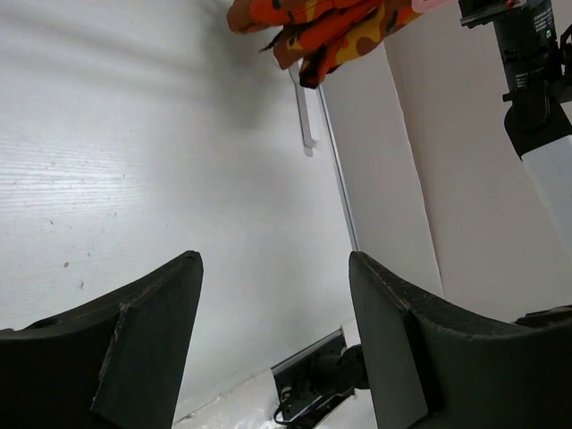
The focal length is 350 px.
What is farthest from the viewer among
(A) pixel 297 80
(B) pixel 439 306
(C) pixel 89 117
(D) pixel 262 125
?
(A) pixel 297 80

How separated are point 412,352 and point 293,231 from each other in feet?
1.912

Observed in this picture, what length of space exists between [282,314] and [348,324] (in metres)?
0.195

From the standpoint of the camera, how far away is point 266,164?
641 millimetres

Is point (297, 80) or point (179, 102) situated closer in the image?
point (179, 102)

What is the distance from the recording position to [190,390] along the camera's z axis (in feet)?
1.440

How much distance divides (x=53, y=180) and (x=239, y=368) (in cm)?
34.1

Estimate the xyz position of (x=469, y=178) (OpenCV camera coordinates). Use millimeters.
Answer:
(401, -91, 769)

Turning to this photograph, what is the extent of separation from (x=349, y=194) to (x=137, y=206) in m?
0.552

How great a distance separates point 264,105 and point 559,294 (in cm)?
68.4

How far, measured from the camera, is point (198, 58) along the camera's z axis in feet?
1.873

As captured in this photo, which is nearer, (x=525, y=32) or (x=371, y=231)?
(x=525, y=32)

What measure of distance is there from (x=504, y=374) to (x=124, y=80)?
1.726 feet

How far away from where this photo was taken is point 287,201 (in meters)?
0.661

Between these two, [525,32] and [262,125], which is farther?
[262,125]

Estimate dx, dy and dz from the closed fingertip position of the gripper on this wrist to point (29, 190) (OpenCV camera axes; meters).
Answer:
(-0.261, -0.046, 0.206)

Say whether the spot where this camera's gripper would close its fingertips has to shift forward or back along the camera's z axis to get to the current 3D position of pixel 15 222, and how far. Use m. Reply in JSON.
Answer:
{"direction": "forward", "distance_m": 0.192}

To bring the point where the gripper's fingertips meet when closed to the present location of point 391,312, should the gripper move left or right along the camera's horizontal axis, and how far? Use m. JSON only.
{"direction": "right", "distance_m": 0.032}

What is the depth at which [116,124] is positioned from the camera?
0.441 m

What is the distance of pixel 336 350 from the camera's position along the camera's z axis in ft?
2.196

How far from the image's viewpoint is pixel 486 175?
2.462ft

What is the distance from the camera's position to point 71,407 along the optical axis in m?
0.064

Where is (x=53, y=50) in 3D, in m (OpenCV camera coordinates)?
(-0.274, -0.197, 0.403)

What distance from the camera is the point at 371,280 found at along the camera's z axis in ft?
0.357

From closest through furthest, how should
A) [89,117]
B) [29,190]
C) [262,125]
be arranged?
[29,190], [89,117], [262,125]

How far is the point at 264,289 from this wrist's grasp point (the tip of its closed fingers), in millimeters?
434

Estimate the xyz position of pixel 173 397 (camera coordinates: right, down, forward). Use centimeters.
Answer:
(-3.7, 5.8, 11.2)
